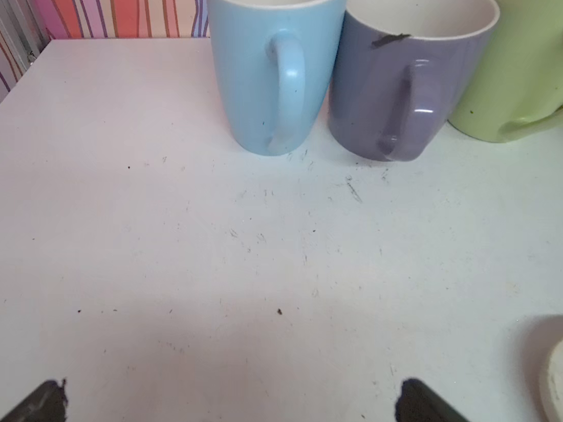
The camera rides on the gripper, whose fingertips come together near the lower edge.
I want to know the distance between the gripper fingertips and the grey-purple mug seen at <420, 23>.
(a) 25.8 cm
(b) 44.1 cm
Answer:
a
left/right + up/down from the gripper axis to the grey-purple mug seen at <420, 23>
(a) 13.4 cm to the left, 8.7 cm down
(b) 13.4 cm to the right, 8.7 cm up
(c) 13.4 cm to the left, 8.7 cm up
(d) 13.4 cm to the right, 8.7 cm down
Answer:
b
